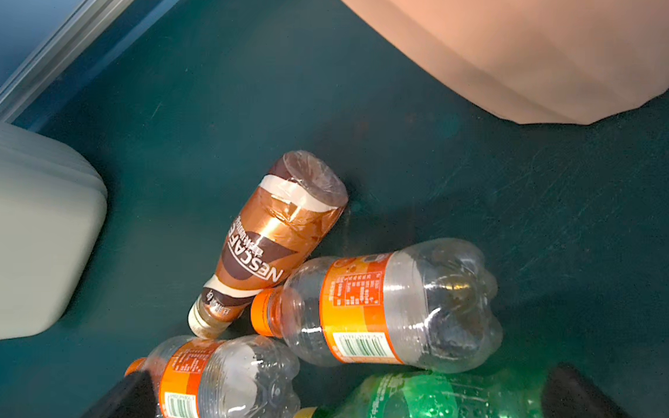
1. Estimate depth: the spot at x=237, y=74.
Roughly 16 in.
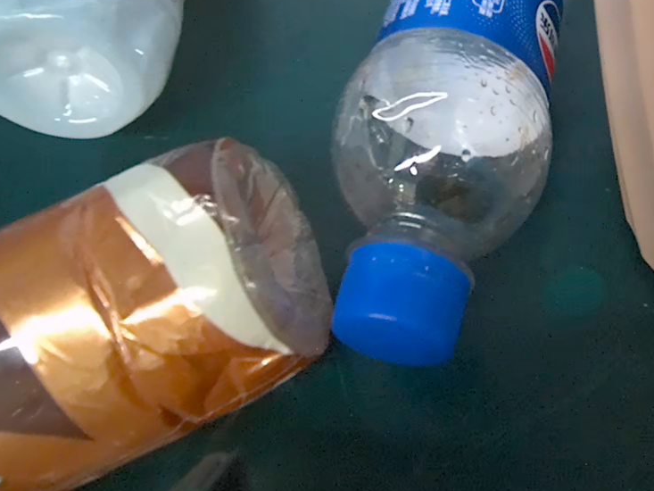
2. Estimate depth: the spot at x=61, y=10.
Roughly 8 in.
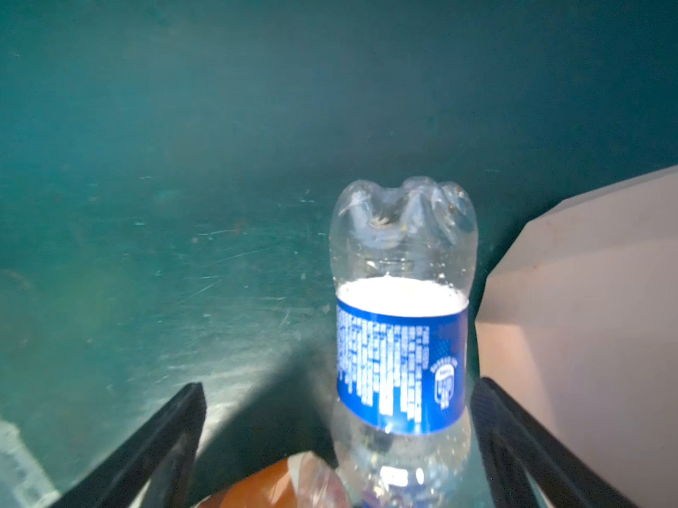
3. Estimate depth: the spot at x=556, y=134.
Roughly 6 in.
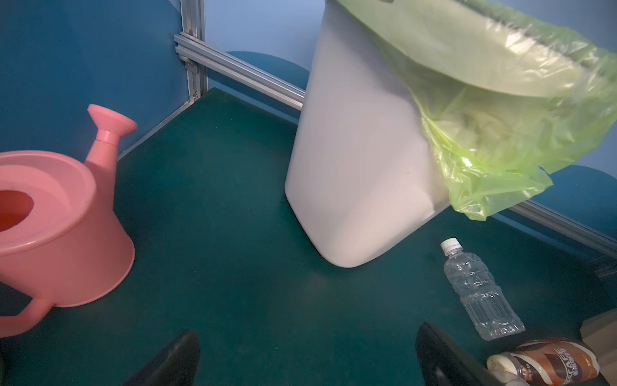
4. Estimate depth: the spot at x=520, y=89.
Roughly 4 in.
